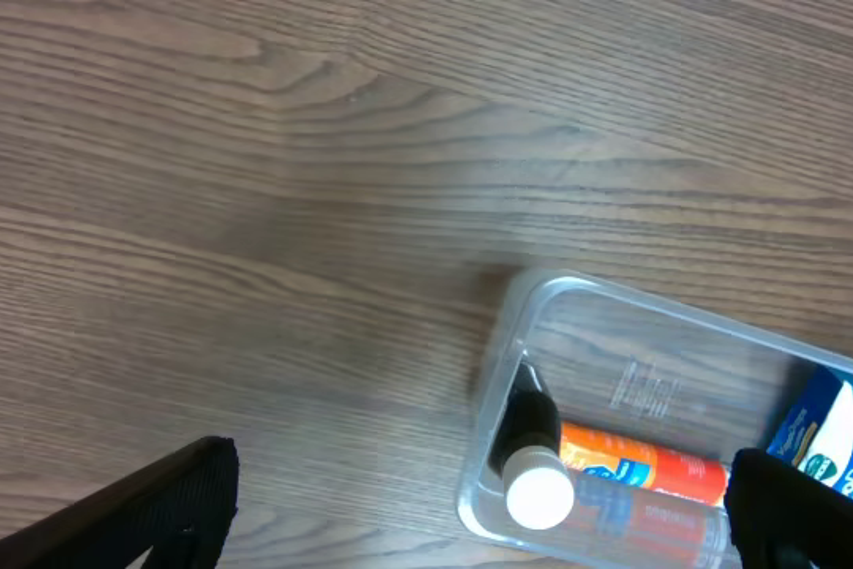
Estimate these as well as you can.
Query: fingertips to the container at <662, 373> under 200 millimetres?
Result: no
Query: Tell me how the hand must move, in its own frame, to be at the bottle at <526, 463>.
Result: 20 millimetres to the right, 97 millimetres down and 97 millimetres forward
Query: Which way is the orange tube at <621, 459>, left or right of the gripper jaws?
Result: right
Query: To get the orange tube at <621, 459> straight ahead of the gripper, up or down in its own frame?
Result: down
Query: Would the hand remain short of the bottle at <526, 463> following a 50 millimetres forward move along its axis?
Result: yes
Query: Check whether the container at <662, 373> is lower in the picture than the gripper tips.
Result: no
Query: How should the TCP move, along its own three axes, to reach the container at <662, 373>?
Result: 121 millimetres to the right, 130 millimetres down and 210 millimetres forward
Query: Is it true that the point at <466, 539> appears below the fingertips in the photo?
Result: yes
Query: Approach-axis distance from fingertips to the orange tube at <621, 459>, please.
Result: 167 millimetres
